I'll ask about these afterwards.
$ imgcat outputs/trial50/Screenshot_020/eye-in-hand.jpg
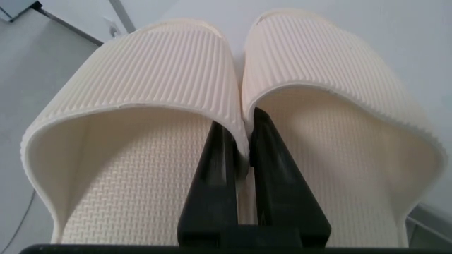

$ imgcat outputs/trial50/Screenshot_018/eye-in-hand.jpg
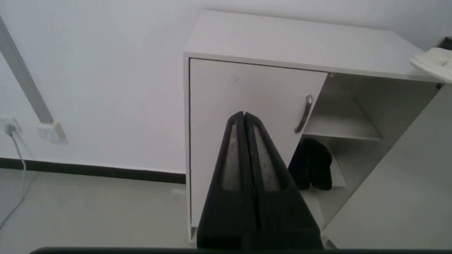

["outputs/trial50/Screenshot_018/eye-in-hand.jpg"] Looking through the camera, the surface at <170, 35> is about 0.526 m away.
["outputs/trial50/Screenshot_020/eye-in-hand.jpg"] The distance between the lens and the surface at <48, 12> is 0.657 m.
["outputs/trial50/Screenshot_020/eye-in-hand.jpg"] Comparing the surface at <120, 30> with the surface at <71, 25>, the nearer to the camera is the surface at <120, 30>.
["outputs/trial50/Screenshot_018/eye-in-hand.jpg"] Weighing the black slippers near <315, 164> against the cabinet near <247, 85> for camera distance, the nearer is the cabinet.
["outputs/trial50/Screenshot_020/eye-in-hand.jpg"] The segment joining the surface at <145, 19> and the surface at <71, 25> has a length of 0.371 m.
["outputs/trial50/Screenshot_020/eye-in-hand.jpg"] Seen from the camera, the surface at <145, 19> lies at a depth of 0.400 m.
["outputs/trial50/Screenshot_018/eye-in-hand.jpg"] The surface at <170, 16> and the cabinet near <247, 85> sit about 0.285 m from each other.
